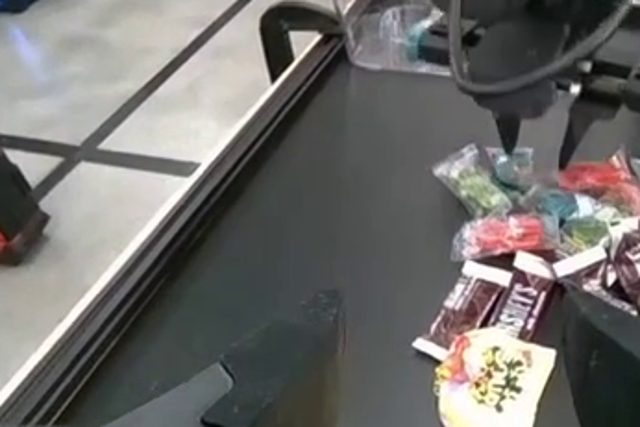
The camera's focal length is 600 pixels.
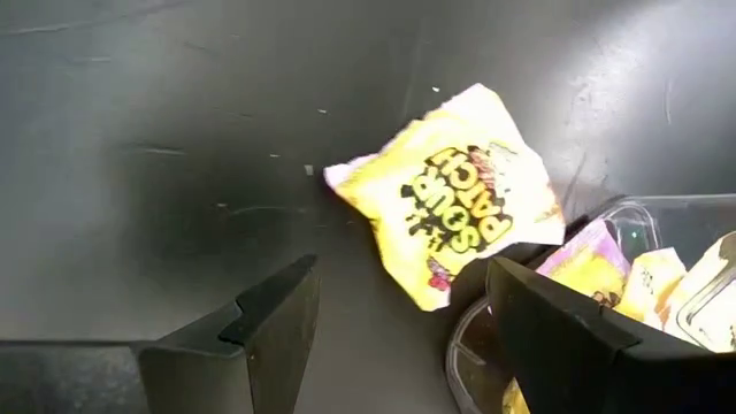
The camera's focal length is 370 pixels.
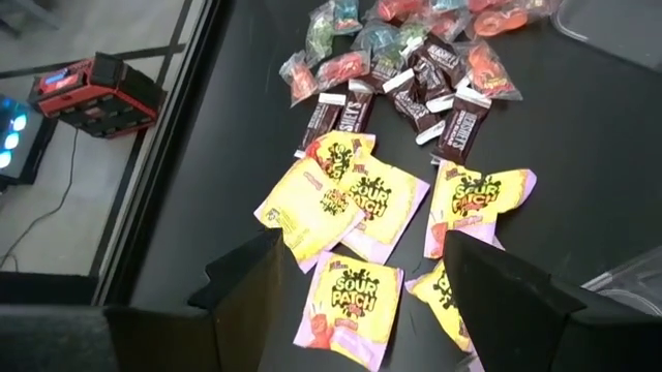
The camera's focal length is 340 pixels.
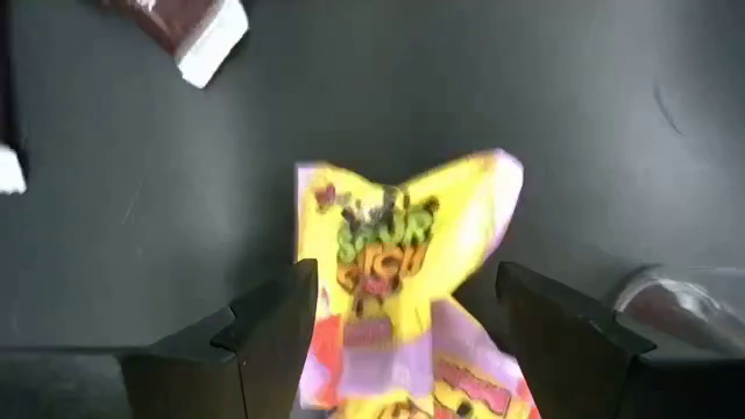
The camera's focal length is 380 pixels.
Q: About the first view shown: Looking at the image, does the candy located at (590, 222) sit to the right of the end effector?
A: Yes.
